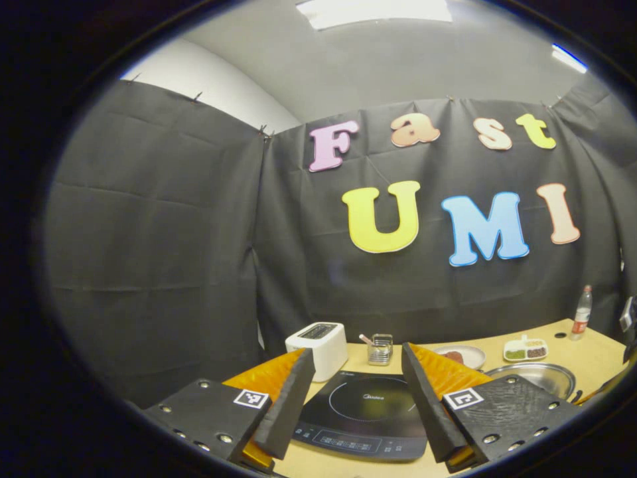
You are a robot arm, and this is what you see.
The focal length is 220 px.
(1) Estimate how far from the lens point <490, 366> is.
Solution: Approximately 37.4 cm.
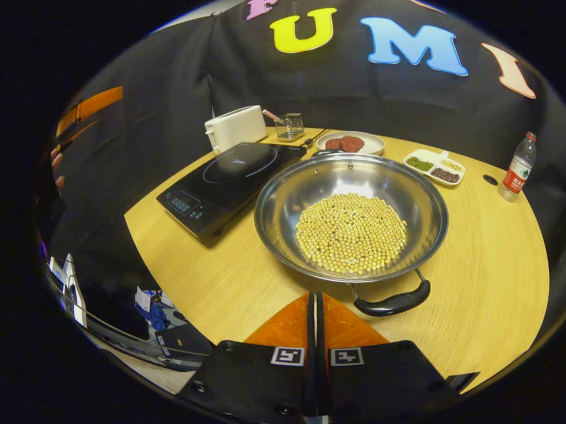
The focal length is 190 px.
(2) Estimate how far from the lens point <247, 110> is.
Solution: Approximately 58.8 cm.
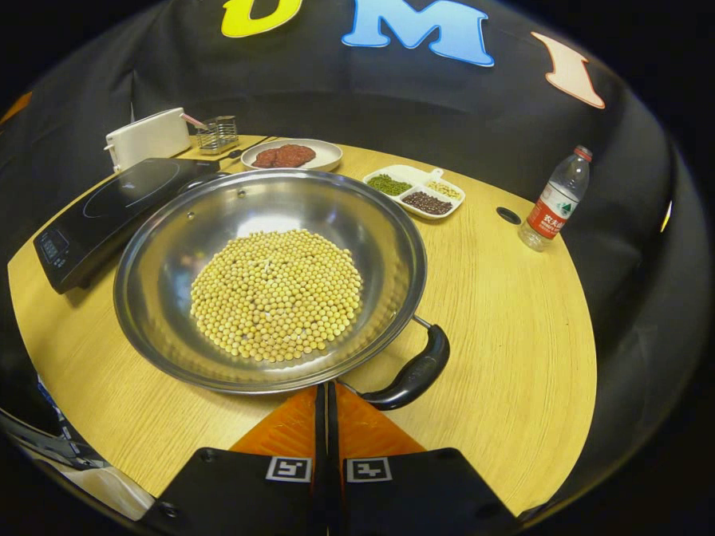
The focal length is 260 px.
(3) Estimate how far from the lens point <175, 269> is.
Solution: Approximately 20.8 cm.
